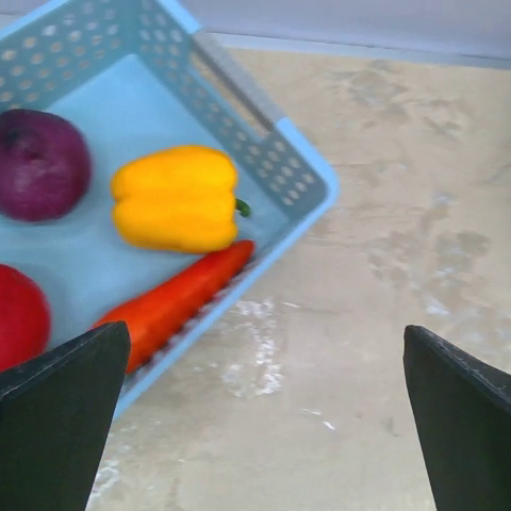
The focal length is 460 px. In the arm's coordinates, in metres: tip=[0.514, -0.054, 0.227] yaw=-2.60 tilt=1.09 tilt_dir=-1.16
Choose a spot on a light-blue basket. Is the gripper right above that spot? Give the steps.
Light-blue basket: at (298, 160)
Where the gripper would land: (205, 352)
Gap right in the picture ≈ 0.049 m
Gap up in the picture ≈ 0.127 m
Picture right, in the arm's axes = (cos(yaw), sin(yaw)) = (cos(-2.60), sin(-2.60)) = (-0.857, -0.516)
Picture up, in the arm's axes = (-sin(yaw), cos(yaw)) = (0.516, -0.857)
Move = gap right · picture right + gap up · picture up = 0.049 · (-0.857, -0.516) + 0.127 · (0.516, -0.857) = (0.024, -0.134) m
Goal = tip + move = (0.514, -0.054) + (0.024, -0.134) = (0.538, -0.188) m
Length of the move = √(0.024² + (-0.134)²) = 0.136 m
Lined up (within 0.02 m)? 0.136 ≥ 0.02, so no
